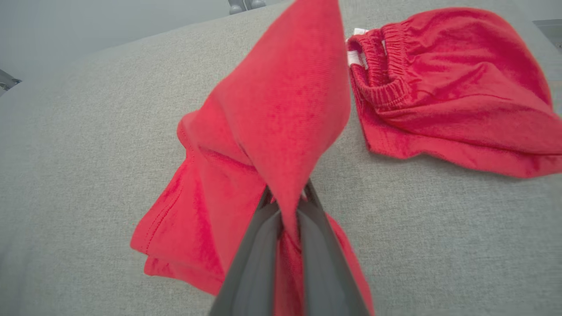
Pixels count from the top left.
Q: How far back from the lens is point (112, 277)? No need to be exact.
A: ~9 in
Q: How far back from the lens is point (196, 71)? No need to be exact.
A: ~12 in
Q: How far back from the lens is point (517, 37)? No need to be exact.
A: ~7 in
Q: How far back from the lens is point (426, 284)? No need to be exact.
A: ~6 in
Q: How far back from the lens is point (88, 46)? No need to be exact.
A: ~28 in
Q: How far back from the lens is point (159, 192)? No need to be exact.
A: ~9 in
